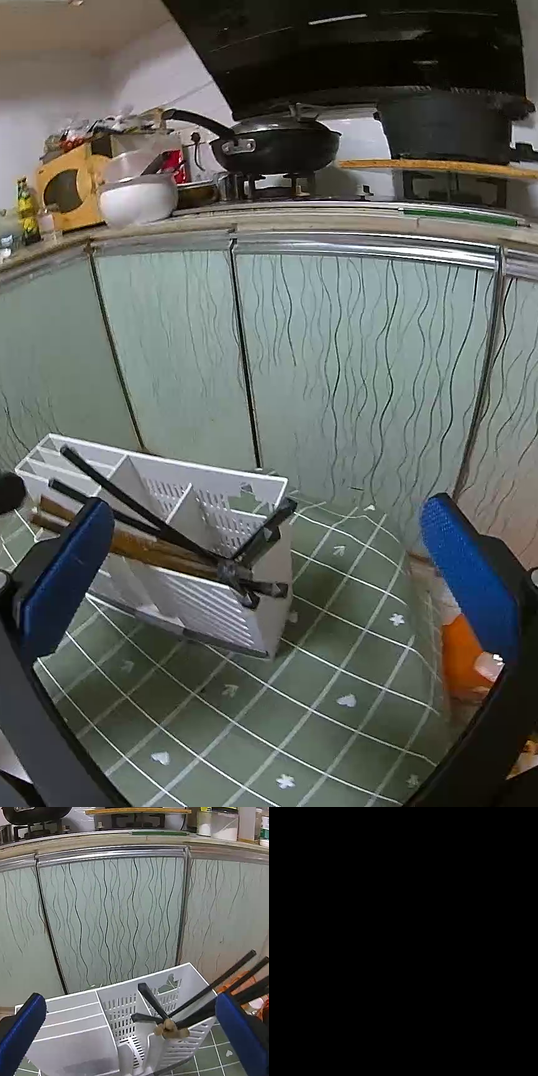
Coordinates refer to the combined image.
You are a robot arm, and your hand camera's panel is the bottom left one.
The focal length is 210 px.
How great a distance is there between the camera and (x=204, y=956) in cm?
76.4

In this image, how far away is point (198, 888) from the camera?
2.002ft

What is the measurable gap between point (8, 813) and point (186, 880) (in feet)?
2.319

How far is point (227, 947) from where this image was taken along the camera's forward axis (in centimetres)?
75.7

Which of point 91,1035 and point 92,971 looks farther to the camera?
point 92,971

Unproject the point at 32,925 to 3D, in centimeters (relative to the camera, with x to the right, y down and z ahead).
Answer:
(-33.7, -5.2, 61.9)

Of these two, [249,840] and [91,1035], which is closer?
[91,1035]

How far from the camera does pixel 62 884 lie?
565 mm

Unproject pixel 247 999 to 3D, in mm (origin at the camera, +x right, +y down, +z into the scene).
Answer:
(123, 64, 194)

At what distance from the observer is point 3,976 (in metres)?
0.719

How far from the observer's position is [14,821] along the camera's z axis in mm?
612

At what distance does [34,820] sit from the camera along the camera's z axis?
0.634 meters

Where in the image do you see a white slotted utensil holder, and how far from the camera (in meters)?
(115,1054), 0.194 meters

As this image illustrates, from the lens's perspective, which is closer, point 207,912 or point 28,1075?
point 28,1075

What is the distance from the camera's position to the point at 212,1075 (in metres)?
0.293

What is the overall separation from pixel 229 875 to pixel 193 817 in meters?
0.425

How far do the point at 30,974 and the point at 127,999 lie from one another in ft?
2.001

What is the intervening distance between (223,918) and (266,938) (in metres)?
0.290
